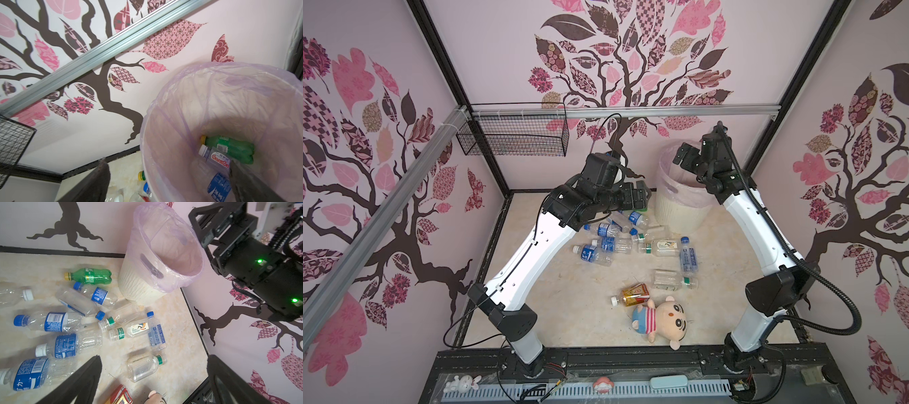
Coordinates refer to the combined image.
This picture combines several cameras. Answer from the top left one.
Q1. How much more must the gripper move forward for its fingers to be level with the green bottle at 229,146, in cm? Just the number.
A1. 21

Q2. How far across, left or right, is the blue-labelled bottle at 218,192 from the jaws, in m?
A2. 0.14 right

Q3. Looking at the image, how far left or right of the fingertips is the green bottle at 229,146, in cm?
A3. 19 right

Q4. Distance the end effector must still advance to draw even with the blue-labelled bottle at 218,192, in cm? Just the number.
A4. 12

